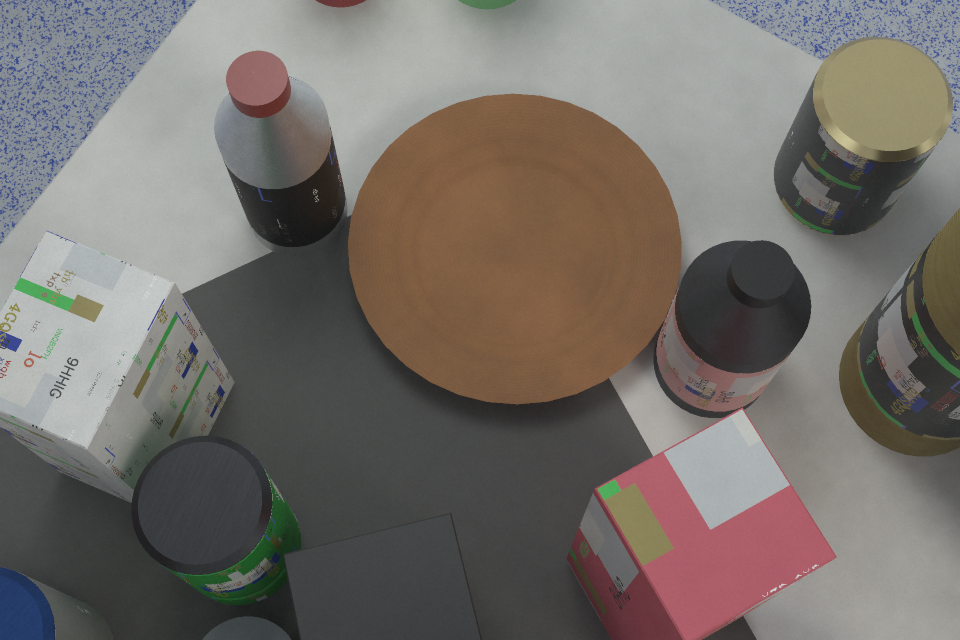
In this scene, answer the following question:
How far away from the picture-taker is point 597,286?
2.621 ft

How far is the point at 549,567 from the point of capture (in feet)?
2.463

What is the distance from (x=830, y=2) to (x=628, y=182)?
4.016ft

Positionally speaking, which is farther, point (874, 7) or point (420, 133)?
point (874, 7)

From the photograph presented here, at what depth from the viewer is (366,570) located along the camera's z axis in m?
0.656

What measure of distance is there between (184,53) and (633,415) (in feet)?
1.172

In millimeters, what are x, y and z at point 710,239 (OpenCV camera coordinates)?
(137, -48, 814)

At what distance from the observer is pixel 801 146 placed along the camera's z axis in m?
0.758

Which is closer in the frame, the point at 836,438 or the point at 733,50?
the point at 836,438

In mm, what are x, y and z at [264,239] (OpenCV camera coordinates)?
(-125, -47, 797)

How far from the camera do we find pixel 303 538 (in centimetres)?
75.5

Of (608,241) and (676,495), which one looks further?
(608,241)

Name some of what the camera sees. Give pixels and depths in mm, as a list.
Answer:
- bottle [280,156]: 694 mm
- plate [514,248]: 807 mm

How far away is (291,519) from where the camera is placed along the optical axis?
714 millimetres

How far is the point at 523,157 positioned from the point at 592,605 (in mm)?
267

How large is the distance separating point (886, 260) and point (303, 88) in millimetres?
358

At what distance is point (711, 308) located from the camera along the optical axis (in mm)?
672

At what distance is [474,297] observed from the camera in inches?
31.36
